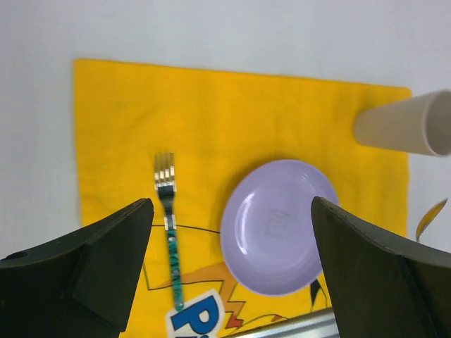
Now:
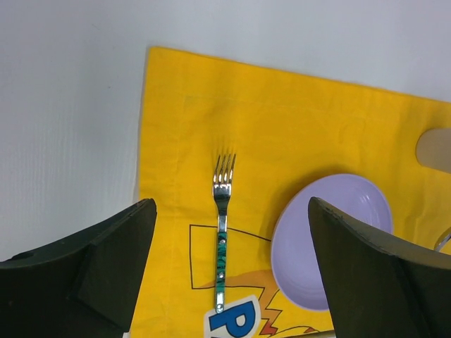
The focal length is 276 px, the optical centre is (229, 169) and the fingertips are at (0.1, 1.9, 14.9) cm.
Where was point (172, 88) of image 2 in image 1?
[101, 96]
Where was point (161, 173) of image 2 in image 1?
[101, 179]
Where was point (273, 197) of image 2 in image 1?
[216, 190]
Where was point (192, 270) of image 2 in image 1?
[146, 271]
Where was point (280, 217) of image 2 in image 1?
[225, 208]
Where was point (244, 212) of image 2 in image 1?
[190, 208]
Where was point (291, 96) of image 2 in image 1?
[221, 93]
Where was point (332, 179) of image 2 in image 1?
[272, 165]
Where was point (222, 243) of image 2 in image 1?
[172, 241]
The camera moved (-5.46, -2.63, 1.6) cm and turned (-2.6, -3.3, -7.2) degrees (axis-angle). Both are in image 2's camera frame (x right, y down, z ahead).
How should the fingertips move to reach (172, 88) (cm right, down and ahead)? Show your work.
In image 1: (101, 96)
Lens distortion: small
Without the rotation = (101, 96) rotated by (2.6, 3.3, 7.2) degrees = (129, 70)
Shift in x = 129 - 172 = -43 px
Pixels from centre = 129 - 229 = -100 px
Depth = (focal length * move right - pixels from centre * move ahead) / shift = (276 * (-5.46) - (-100) * 1.6) / (-43) = (-1506.96 - (-160)) / (-43) = -1346.96 / (-43) = 31.3 cm
Right of the camera = (x - centre x) * depth / focal length = (172 - 229) * 31.3 / 276 = -6.5 cm
Down from the camera = (y - centre y) * depth / focal length = (88 - 169) * 31.3 / 276 = -9.2 cm
From the fingertips = (right, down, depth) - fingertips = (-6.5, -9.2, 31.3) - (0.1, 1.9, 14.9) = (-6.6, -11.1, 16.4) cm
Between the fingers? no
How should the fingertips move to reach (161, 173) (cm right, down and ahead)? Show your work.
In image 1: (101, 179)
Lens distortion: small
Without the rotation = (101, 179) rotated by (2.6, 3.3, 7.2) degrees = (120, 152)
Shift in x = 120 - 161 = -41 px
Pixels from centre = 120 - 229 = -109 px
Depth = (focal length * move right - pixels from centre * move ahead) / shift = (276 * (-5.46) - (-109) * 1.6) / (-41) = (-1506.96 - (-174.4)) / (-41) = -1332.56 / (-41) = 32.5 cm
Right of the camera = (x - centre x) * depth / focal length = (161 - 229) * 32.5 / 276 = -8.0 cm
Down from the camera = (y - centre y) * depth / focal length = (173 - 169) * 32.5 / 276 = 0.5 cm
From the fingertips = (right, down, depth) - fingertips = (-8.0, 0.5, 32.5) - (0.1, 1.9, 14.9) = (-8.1, -1.4, 17.6) cm
Between the fingers? no
